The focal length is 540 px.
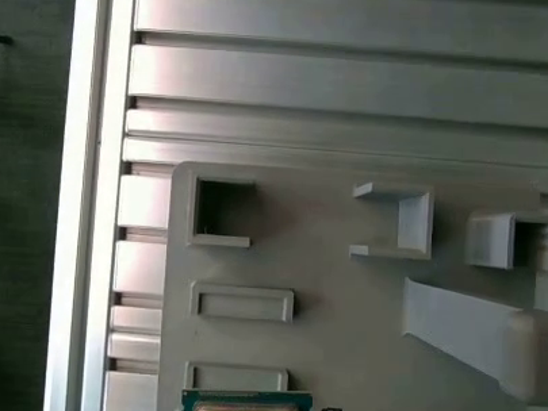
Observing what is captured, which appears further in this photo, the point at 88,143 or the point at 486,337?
the point at 88,143

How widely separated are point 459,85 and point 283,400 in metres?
0.25

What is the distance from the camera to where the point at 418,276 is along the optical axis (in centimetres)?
32.4

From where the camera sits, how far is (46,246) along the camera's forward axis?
1125 mm

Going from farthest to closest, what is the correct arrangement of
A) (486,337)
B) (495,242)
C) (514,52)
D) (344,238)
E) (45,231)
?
(45,231)
(514,52)
(344,238)
(495,242)
(486,337)

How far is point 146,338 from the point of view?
0.32m

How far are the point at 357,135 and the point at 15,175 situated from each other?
1011mm

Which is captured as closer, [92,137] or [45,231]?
[92,137]

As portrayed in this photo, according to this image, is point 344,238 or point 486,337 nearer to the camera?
point 486,337

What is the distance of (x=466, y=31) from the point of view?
34.1cm

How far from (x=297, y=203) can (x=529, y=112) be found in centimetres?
15.1

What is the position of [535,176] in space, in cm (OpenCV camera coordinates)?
(15.5, -1.7, 34.0)

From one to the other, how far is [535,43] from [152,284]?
27.3 centimetres

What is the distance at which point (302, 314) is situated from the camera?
317 mm

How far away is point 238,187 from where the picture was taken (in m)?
0.32

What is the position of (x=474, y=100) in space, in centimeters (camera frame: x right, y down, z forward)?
(11.9, -6.3, 34.0)

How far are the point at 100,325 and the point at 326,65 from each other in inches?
8.20

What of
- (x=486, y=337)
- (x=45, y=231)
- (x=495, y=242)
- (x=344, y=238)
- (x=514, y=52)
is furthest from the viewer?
(x=45, y=231)

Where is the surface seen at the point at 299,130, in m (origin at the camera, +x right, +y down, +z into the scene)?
(0.015, -0.045, 0.330)

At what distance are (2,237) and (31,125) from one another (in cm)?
25.7

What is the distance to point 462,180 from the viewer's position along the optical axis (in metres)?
0.33

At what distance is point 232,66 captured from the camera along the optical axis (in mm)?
328

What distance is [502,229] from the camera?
11.59 inches
